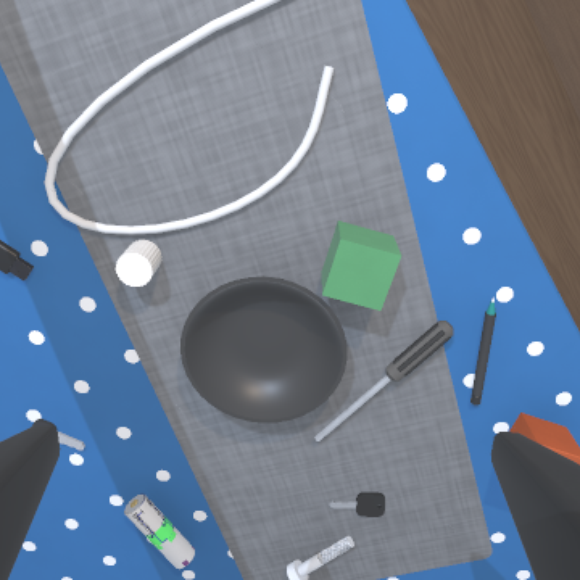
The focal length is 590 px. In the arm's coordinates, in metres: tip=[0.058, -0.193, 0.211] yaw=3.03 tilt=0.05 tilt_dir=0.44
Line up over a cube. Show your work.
Cube: pixel (360, 266)
Where the gripper would land: (299, 176)
Offset right in the picture ≈ 0.039 m
Offset up in the picture ≈ -0.046 m
Picture right, in the arm's axes = (cos(yaw), sin(yaw)) = (cos(3.03), sin(3.03)) = (-0.994, 0.111)
Picture up, in the arm's axes = (-sin(yaw), cos(yaw)) = (-0.111, -0.994)
Move = offset right × picture right + offset up × picture up = 0.039 × (-0.994, 0.111) + (-0.046) × (-0.111, -0.994) = (-0.034, 0.050) m
Goal = tip + move = (0.058, -0.193) + (-0.034, 0.050) = (0.024, -0.143) m
Length of the move = √((-0.034)² + 0.050²) = 0.060 m
Lined up before the move (within 0.02 m)? 0.060 ≥ 0.02, so no
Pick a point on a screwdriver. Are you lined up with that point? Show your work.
Screwdriver: pixel (400, 368)
Where the gripper would land: (299, 176)
Offset right in the picture ≈ 0.075 m
Offset up in the picture ≈ -0.131 m
Picture right, in the arm's axes = (cos(yaw), sin(yaw)) = (cos(3.03), sin(3.03)) = (-0.994, 0.111)
Picture up, in the arm's axes = (-sin(yaw), cos(yaw)) = (-0.111, -0.994)
Move = offset right × picture right + offset up × picture up = 0.075 × (-0.994, 0.111) + (-0.131) × (-0.111, -0.994) = (-0.060, 0.139) m
Goal = tip + move = (0.058, -0.193) + (-0.060, 0.139) = (-0.002, -0.054) m
Length of the move = √((-0.060)² + 0.139²) = 0.151 m
Lined up (within 0.02 m)? 0.151 ≥ 0.02, so no
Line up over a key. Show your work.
Key: pixel (364, 505)
Where the gripper would land: (299, 176)
Offset right in the picture ≈ 0.062 m
Offset up in the picture ≈ -0.268 m
Picture right, in the arm's axes = (cos(yaw), sin(yaw)) = (cos(3.03), sin(3.03)) = (-0.994, 0.111)
Picture up, in the arm's axes = (-sin(yaw), cos(yaw)) = (-0.111, -0.994)
Move = offset right × picture right + offset up × picture up = 0.062 × (-0.994, 0.111) + (-0.268) × (-0.111, -0.994) = (-0.032, 0.273) m
Goal = tip + move = (0.058, -0.193) + (-0.032, 0.273) = (0.026, 0.080) m
Length of the move = √((-0.032)² + 0.273²) = 0.275 m
Lined up before the move (within 0.02 m)? 0.275 ≥ 0.02, so no
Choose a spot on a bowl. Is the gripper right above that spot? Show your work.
Bowl: pixel (263, 350)
Where the gripper would land: (299, 176)
Offset right in the picture ≈ -0.022 m
Offset up in the picture ≈ -0.126 m
Picture right, in the arm's axes = (cos(yaw), sin(yaw)) = (cos(3.03), sin(3.03)) = (-0.994, 0.111)
Picture up, in the arm's axes = (-sin(yaw), cos(yaw)) = (-0.111, -0.994)
Move = offset right × picture right + offset up × picture up = -0.022 × (-0.994, 0.111) + (-0.126) × (-0.111, -0.994) = (0.036, 0.123) m
Goal = tip + move = (0.058, -0.193) + (0.036, 0.123) = (0.094, -0.070) m
Length of the move = √(0.036² + 0.123²) = 0.128 m
Lined up (within 0.02 m)? 0.128 ≥ 0.02, so no
